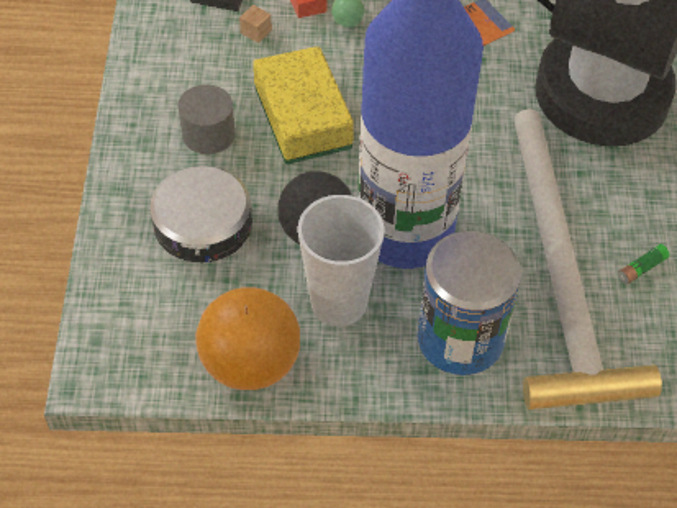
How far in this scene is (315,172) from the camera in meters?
1.078

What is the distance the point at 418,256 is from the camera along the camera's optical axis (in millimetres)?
1083

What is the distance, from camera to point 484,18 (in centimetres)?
127.0

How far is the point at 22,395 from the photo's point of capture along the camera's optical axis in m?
1.889

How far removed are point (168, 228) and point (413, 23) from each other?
1.002 ft

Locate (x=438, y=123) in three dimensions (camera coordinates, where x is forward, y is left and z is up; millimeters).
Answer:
(940, -75, 97)

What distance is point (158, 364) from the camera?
103.9 centimetres

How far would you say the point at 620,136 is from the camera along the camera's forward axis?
1.163 metres

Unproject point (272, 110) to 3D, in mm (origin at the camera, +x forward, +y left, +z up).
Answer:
(1149, 59, 130)

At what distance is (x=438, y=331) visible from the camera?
993 mm

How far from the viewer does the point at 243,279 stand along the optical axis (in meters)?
1.088

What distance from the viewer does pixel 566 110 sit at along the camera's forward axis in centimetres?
116.2

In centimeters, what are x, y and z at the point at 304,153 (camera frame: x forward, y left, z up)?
(115.3, 3.1, 9.2)
